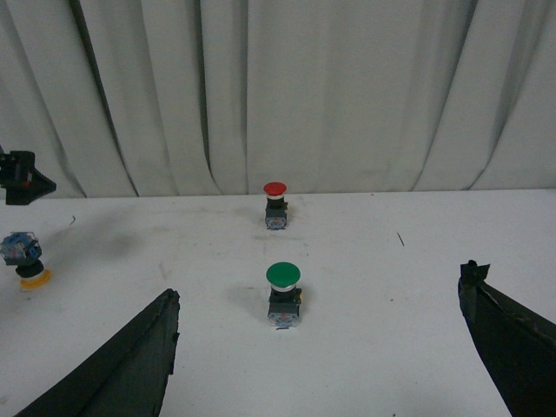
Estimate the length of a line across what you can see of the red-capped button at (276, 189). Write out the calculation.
True size ≈ 3.6 cm
Endpoints: (264, 189), (286, 189)
Size in pixels = 286 - 264 = 22 px
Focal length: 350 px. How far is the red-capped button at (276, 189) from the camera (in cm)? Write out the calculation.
Distance = focal length · true size / size in pixels = 350 · 3.6 / 22 = 57.3 cm
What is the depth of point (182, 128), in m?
0.606
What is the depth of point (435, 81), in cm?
56.7
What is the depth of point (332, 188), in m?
0.701
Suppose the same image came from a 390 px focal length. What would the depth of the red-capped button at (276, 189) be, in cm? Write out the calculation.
Distance = focal length · true size / size in pixels = 390 · 3.6 / 22 = 63.8 cm
